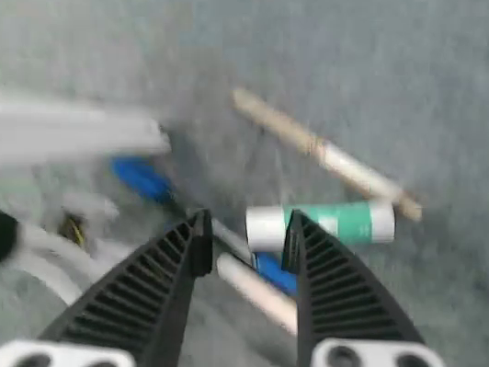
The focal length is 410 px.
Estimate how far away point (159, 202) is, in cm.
26.7
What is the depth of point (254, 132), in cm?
27.8
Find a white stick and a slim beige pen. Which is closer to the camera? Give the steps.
White stick: at (255, 292), depth ≈ 23.5 cm
Slim beige pen: at (320, 152), depth ≈ 26.6 cm
Compare the depths: 23.5 < 26.6
Closer: white stick
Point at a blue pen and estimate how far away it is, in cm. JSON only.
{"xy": [141, 177], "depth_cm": 27.0}
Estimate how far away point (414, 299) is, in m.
0.225
